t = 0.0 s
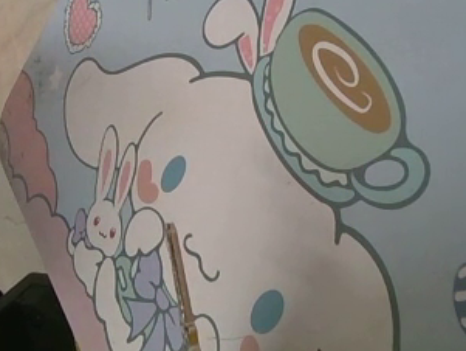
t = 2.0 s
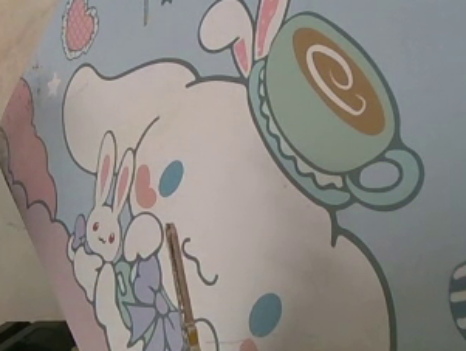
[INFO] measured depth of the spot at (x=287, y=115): 0.107 m
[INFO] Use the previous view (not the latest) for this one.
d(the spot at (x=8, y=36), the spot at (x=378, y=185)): 0.310 m
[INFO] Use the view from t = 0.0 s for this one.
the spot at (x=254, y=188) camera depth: 0.104 m
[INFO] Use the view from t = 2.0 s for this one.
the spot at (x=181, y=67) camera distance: 0.128 m
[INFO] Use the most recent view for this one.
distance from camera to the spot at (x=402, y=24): 0.096 m
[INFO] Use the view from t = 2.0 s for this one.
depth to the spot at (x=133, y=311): 0.129 m
